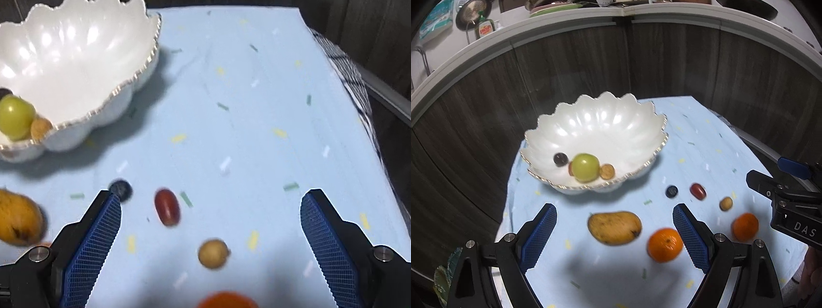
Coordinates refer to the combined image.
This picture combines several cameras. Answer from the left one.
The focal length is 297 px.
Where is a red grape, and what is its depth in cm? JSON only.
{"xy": [168, 207], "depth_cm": 22.5}
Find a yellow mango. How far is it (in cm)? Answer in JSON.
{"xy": [13, 215], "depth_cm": 19.5}
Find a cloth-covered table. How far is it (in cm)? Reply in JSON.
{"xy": [254, 96], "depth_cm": 32.1}
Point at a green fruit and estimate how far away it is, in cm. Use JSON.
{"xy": [14, 117], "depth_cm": 25.8}
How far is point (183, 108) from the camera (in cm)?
31.6
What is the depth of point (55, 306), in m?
0.057
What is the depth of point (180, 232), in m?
0.223
